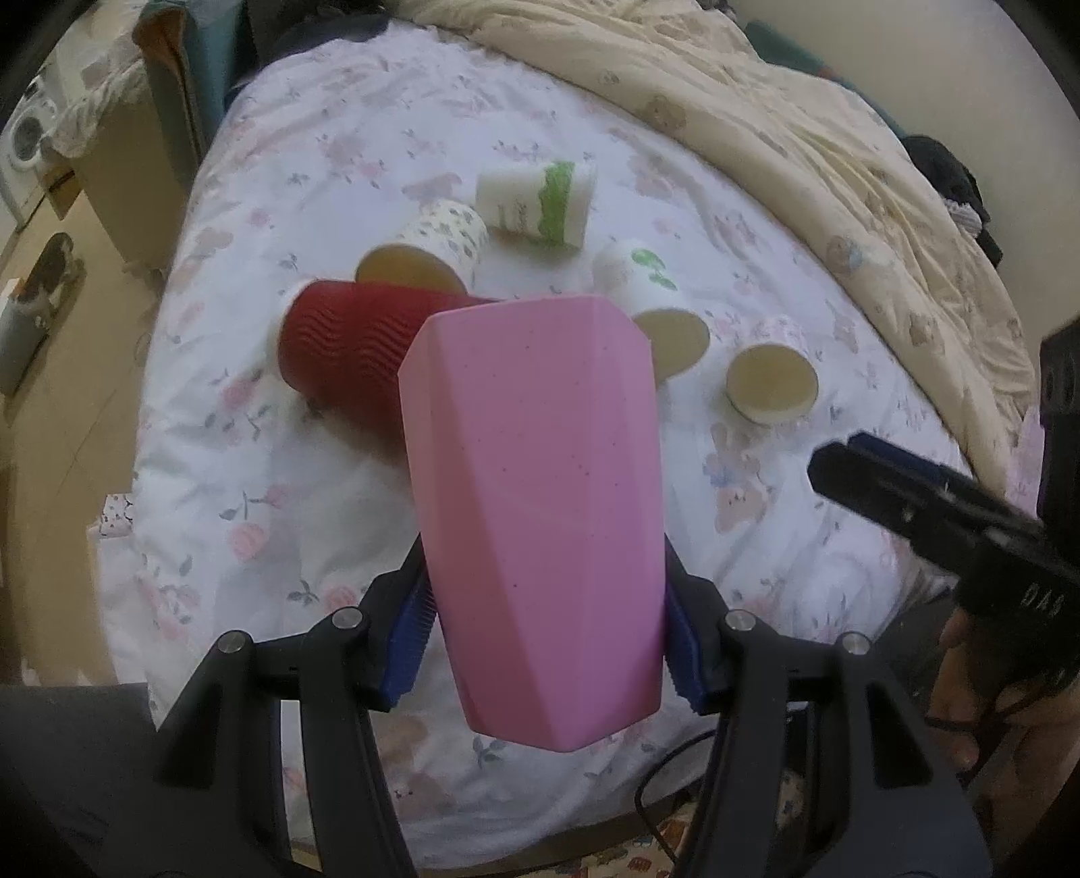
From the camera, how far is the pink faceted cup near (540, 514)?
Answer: 8 centimetres
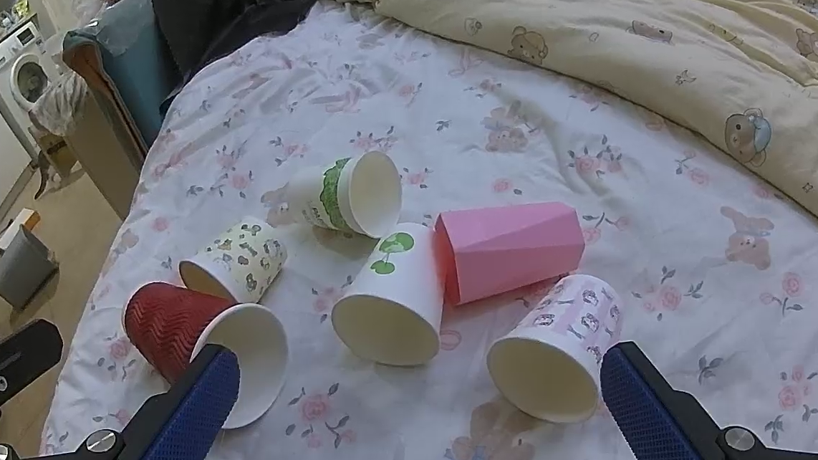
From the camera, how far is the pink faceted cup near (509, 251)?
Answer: 29 centimetres
